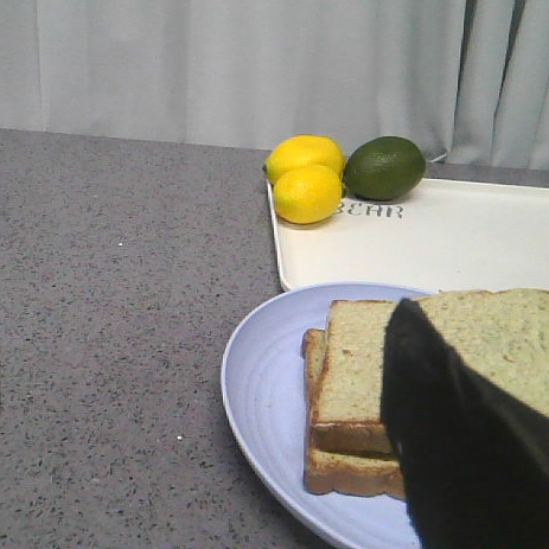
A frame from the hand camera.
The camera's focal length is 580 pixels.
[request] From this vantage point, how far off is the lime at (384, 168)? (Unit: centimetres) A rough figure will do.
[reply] I'd say 60 cm.
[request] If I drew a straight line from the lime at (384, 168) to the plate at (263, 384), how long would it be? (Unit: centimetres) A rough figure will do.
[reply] ~32 cm
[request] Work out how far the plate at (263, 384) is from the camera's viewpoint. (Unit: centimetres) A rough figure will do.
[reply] Estimated at 36 cm.
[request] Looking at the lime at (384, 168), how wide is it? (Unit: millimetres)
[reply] About 82 mm.
